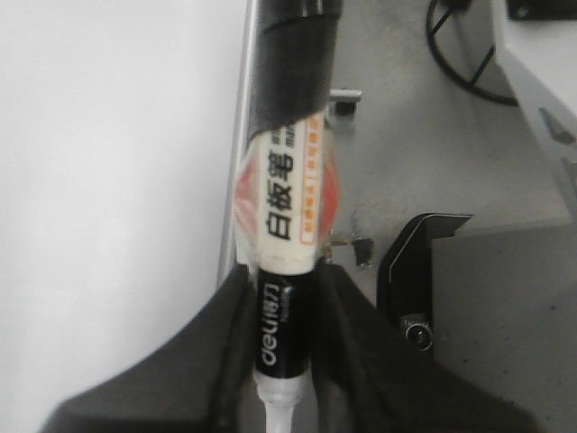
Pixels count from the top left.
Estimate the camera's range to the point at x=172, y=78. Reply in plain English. Somewhere near 15.2 inches.
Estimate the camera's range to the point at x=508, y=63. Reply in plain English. Somewhere near 14.8 inches.
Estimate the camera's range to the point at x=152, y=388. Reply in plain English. Somewhere near 2.4 inches.
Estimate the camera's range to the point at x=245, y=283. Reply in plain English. Somewhere near 4.2 inches.
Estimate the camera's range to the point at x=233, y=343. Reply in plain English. Somewhere near 3.1 inches.
